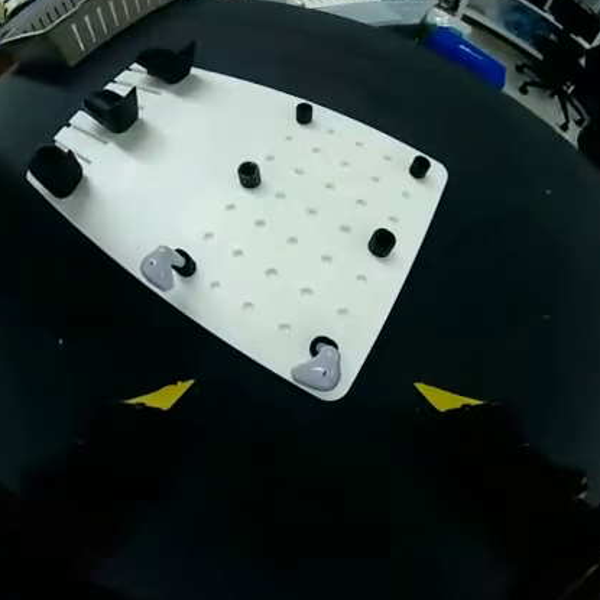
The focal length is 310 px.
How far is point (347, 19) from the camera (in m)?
0.260
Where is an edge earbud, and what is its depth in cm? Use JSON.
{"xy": [318, 372], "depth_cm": 10.5}
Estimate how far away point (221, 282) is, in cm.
14.8
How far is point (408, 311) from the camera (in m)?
0.154
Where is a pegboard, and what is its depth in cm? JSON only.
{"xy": [282, 198], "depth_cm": 16.4}
